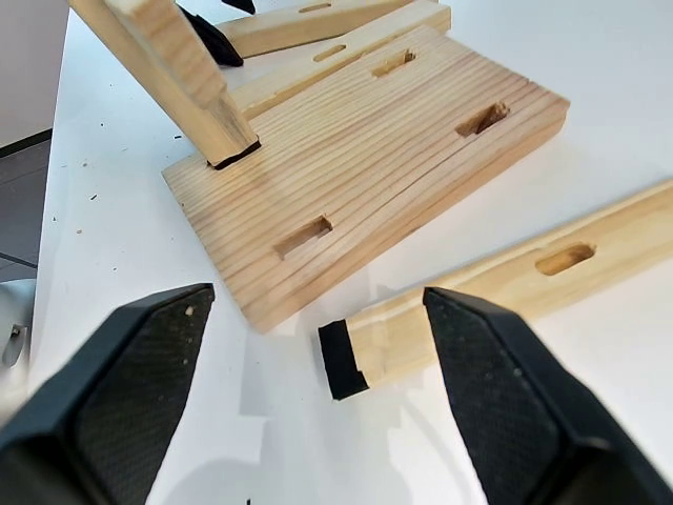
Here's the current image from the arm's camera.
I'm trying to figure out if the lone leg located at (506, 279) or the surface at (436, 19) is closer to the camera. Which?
the lone leg located at (506, 279)
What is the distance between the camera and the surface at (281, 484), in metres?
approximately 0.148 m
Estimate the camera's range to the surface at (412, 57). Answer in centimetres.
approximately 23.6 cm
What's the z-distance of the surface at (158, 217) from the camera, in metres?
approximately 0.227 m
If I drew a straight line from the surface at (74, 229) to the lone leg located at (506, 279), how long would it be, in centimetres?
approximately 28.4 cm
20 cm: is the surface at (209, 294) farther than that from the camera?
no
